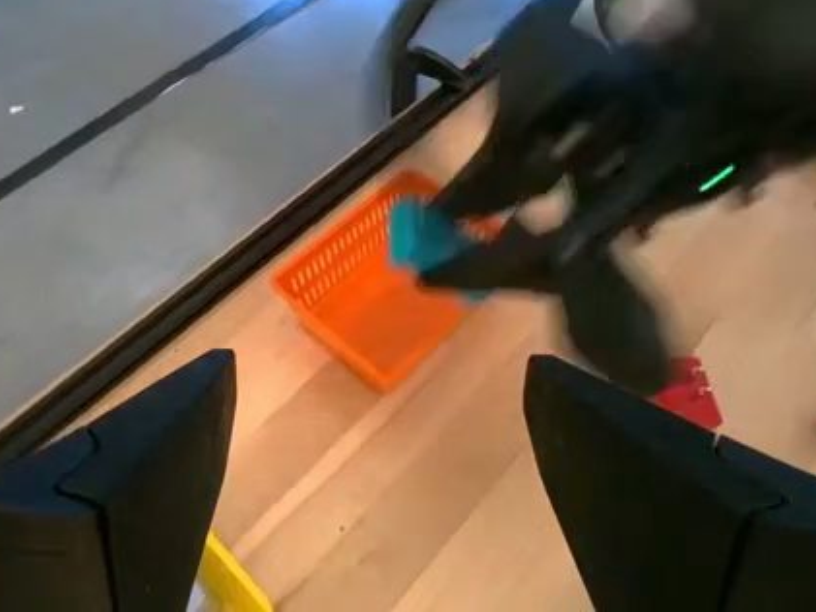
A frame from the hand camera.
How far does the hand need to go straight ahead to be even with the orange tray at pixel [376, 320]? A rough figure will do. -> Approximately 13in.
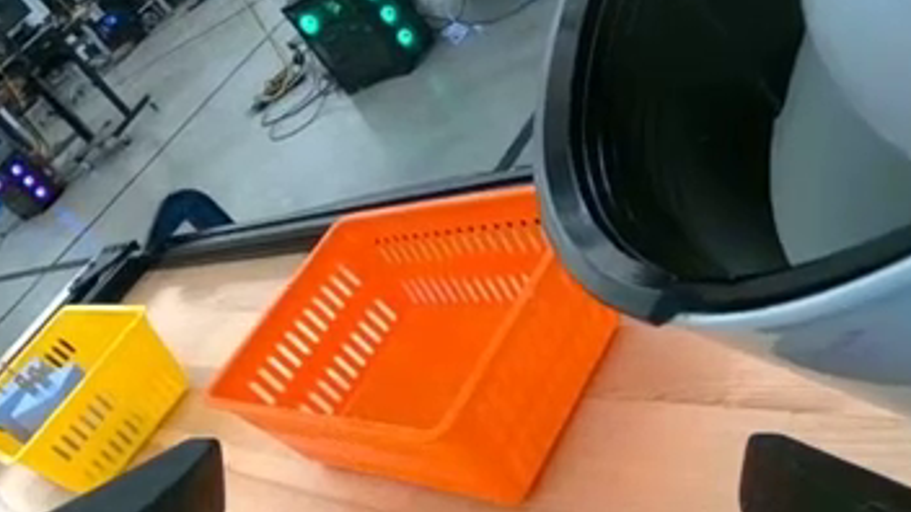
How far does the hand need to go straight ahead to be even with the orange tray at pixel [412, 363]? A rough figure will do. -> Approximately 10in.
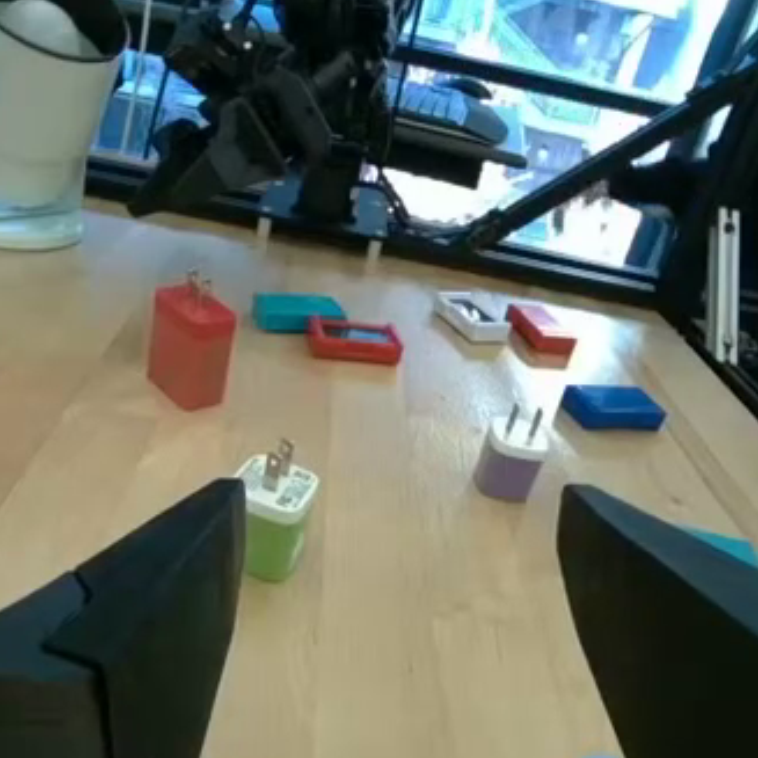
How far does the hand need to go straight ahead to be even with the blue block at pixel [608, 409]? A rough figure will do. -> Approximately 15in.
